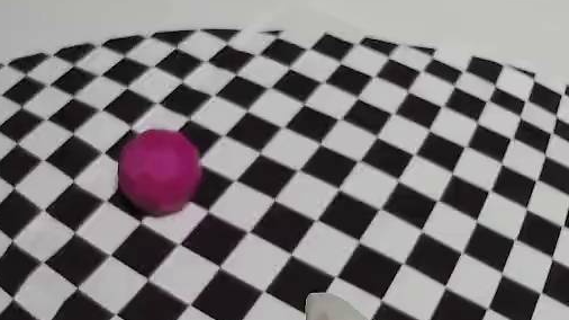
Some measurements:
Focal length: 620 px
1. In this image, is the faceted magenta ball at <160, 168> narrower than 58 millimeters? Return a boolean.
true
